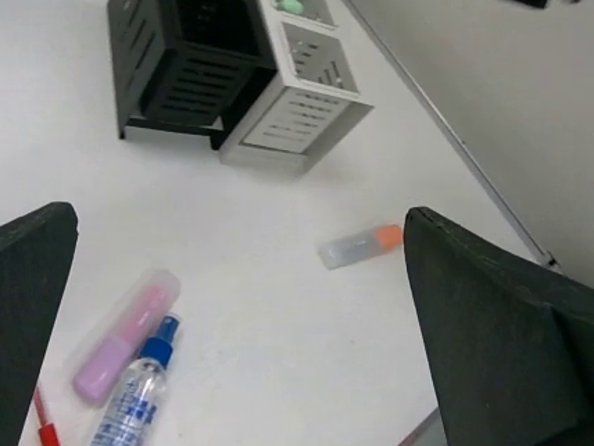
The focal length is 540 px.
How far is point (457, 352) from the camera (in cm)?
10.8
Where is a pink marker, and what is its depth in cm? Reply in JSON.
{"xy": [156, 296], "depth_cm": 42.7}
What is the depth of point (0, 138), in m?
0.453
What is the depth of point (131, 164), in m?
0.501
